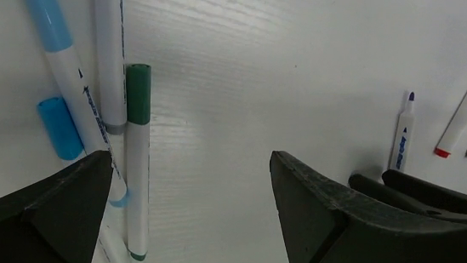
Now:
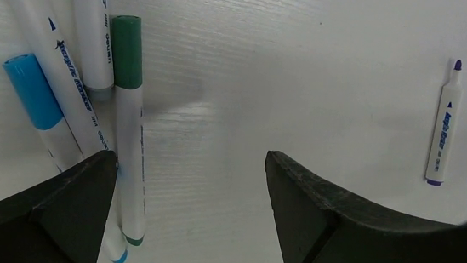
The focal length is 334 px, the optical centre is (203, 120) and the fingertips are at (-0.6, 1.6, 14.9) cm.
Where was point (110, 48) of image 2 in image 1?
[125, 91]
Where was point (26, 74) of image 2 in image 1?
[55, 114]
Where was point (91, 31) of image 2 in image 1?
[111, 79]
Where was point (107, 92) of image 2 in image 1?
[122, 128]
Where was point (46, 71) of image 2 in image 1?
[72, 111]
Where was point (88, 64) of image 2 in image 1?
[107, 104]
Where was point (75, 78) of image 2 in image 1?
[96, 116]
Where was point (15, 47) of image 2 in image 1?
[47, 91]
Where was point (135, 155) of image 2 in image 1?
[142, 179]
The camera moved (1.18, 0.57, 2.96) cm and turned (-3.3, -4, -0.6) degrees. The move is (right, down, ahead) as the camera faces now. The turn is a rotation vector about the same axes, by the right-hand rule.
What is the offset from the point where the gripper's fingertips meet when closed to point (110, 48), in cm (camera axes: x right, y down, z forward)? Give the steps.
Match in image 1: (125, 91)
Lens distortion: small
Without the rotation = (125, 91) rotated by (3.3, 4, 0.6) degrees = (149, 71)
Parallax in x = 149 - 110 = 39 px
Pixels from centre = 149 - 203 = -54 px
Depth = (focal length * move right - pixels from centre * move ahead) / parallax = (334 * 1.18 - (-54) * 2.96) / 39 = (394.12 - (-159.84)) / 39 = 553.96 / 39 = 14.2 cm
Right of the camera = (x - centre x) * depth / focal length = (110 - 203) * 14.2 / 334 = -4.0 cm
Down from the camera = (y - centre y) * depth / focal length = (48 - 120) * 14.2 / 334 = -3.1 cm
Offset = (right, down, depth) - fingertips = (-4.0, -3.1, 14.2) - (-0.6, 1.6, 14.9) = (-3.4, -4.7, -0.7) cm
Between the fingers? no
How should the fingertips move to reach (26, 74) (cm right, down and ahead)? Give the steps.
Match in image 1: (55, 114)
Lens distortion: small
Without the rotation = (55, 114) rotated by (3.3, 4, 0.6) degrees = (82, 94)
Parallax in x = 82 - 26 = 56 px
Pixels from centre = 82 - 203 = -121 px
Depth = (focal length * move right - pixels from centre * move ahead) / parallax = (334 * 1.18 - (-121) * 2.96) / 56 = (394.12 - (-358.16)) / 56 = 752.28 / 56 = 13.4 cm
Right of the camera = (x - centre x) * depth / focal length = (26 - 203) * 13.4 / 334 = -7.1 cm
Down from the camera = (y - centre y) * depth / focal length = (74 - 120) * 13.4 / 334 = -1.8 cm
Offset = (right, down, depth) - fingertips = (-7.1, -1.8, 13.4) - (-0.6, 1.6, 14.9) = (-6.5, -3.4, -1.5) cm
Between the fingers? no
